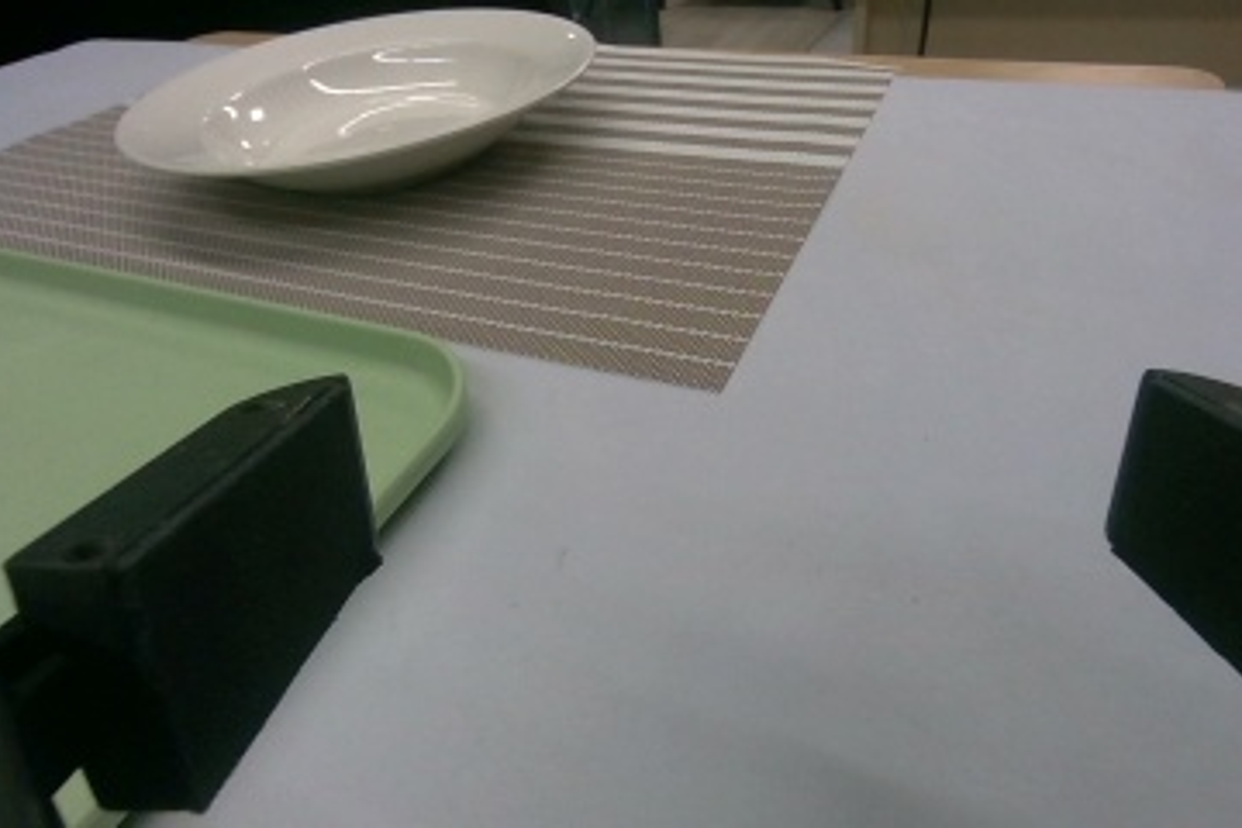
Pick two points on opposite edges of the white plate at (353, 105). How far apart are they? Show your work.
Real size ~ 19.4 cm
Edges: (125, 153), (588, 60)
Apparent size = sqrt((588 - 125)**2 + (153 - 60)**2) = 472 px
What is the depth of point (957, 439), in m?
0.19
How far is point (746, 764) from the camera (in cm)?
13.4
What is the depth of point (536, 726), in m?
0.14
